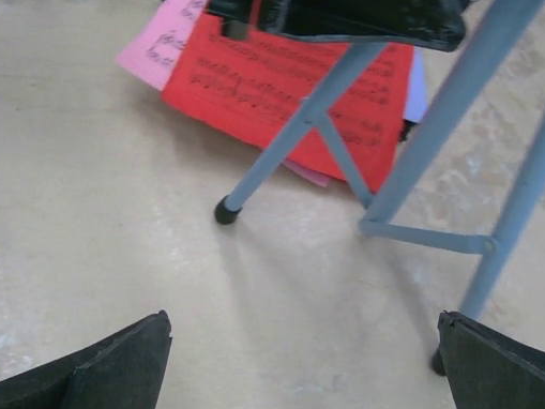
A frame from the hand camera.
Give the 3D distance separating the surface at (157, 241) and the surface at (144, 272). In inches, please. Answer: The distance is about 1.1 inches.
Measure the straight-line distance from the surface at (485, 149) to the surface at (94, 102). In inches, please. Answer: roughly 14.8 inches
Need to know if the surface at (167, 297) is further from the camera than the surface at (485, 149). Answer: No.
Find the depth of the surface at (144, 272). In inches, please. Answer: It's 14.5 inches away.
